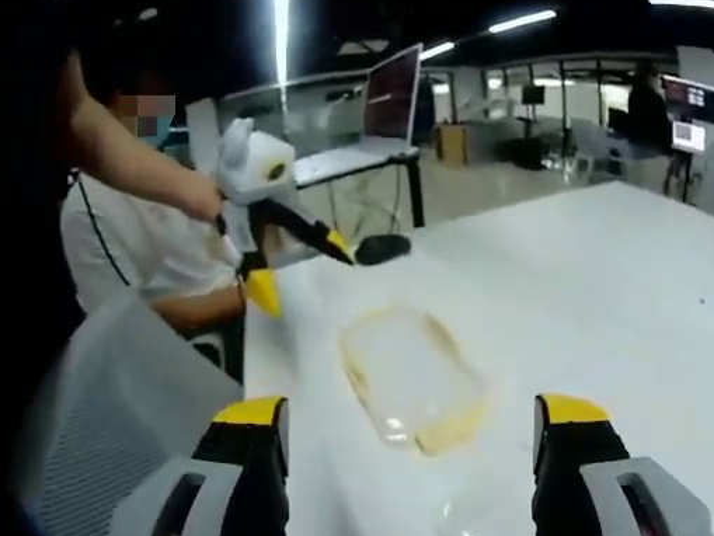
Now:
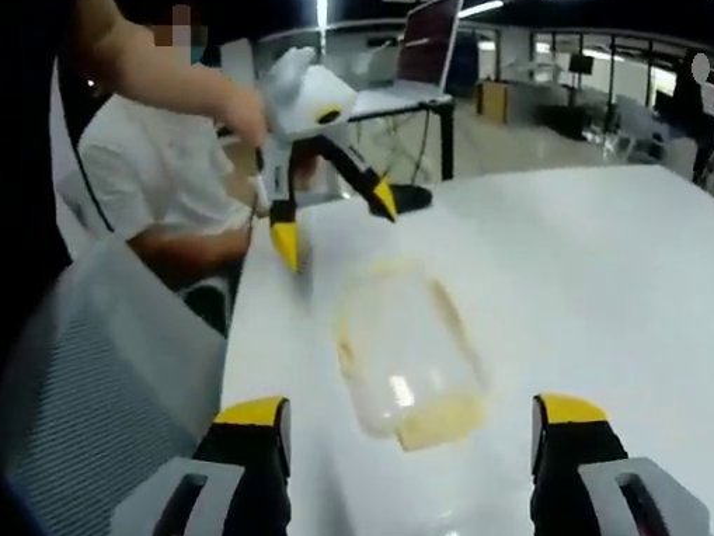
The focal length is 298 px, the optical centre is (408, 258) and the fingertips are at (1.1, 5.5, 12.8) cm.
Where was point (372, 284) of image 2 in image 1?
[369, 322]
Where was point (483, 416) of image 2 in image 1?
[487, 422]
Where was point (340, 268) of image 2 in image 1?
[337, 311]
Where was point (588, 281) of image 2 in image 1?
[563, 296]
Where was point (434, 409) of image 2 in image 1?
[442, 420]
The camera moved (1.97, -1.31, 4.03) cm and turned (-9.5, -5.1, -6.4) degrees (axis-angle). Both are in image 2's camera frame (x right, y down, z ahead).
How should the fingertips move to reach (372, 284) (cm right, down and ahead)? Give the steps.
Same point in image 1: (369, 322)
Lens distortion: small
Corrected for the turn = (369, 322) rotated by (9.5, 5.1, 6.4) degrees = (392, 268)
Disparity in x = 392 - 372 = 20 px
Pixels from centre = 392 - 408 = -16 px
Depth = (focal length * move right - pixels from centre * move ahead) / disparity = (298 * 1.97 - (-16) * 4.03) / 20 = (587.06 - (-64.48)) / 20 = 651.54 / 20 = 32.6 cm
Right of the camera = (x - centre x) * depth / focal length = (372 - 408) * 32.6 / 298 = -3.9 cm
Down from the camera = (y - centre y) * depth / focal length = (284 - 258) * 32.6 / 298 = 2.8 cm
From the fingertips = (right, down, depth) - fingertips = (-3.9, 2.8, 32.6) - (1.1, 5.5, 12.8) = (-5.0, -2.7, 19.8) cm
If I closed now, would that point be between the fingertips? no
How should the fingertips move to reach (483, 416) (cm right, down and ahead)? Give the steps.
Same point in image 1: (487, 422)
Lens distortion: too large to triangulate
Estimated depth: about 19.5 cm
Right of the camera: about 5.6 cm
Down from the camera: about 11.7 cm
From the fingertips = (right, down, depth) - fingertips = (5.6, 11.7, 19.5) - (1.1, 5.5, 12.8) = (4.5, 6.2, 6.7) cm
If I closed now, would that point be between the fingertips? no
